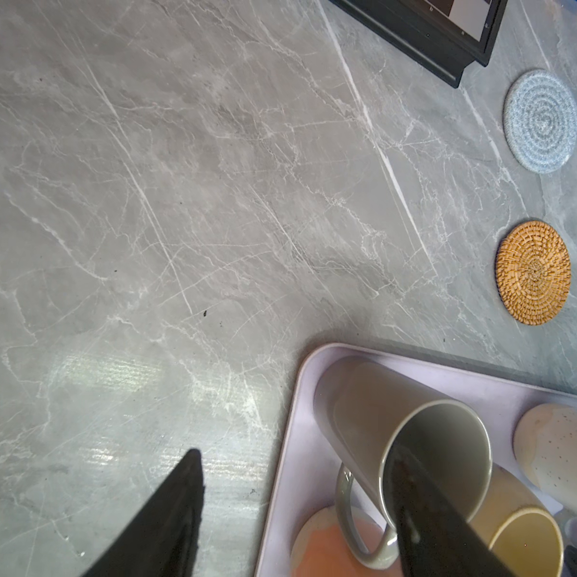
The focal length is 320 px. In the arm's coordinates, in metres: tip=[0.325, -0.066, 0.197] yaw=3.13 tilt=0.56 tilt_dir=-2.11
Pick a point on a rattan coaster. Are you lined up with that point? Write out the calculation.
Rattan coaster: pixel (532, 261)
Spot straight below the gripper: (233, 351)
Error right in the image: about 0.324 m
Error up in the image: about 0.075 m
Image right, in the arm's axes = (cos(yaw), sin(yaw)) = (cos(3.13), sin(3.13)) = (-1.000, 0.012)
Image up, in the arm's axes = (-sin(yaw), cos(yaw)) = (-0.012, -1.000)
Move = error right * image right + error up * image up = 0.324 * (-1.000, 0.012) + 0.075 * (-0.012, -1.000) = (-0.325, -0.071) m
Goal = tip + move = (0.325, -0.066) + (-0.325, -0.071) = (0.000, -0.137) m
Length of the move = sqrt((-0.325)^2 + (-0.071)^2) = 0.333 m
Lined up (within 0.02 m)? 0.333 >= 0.02, so no
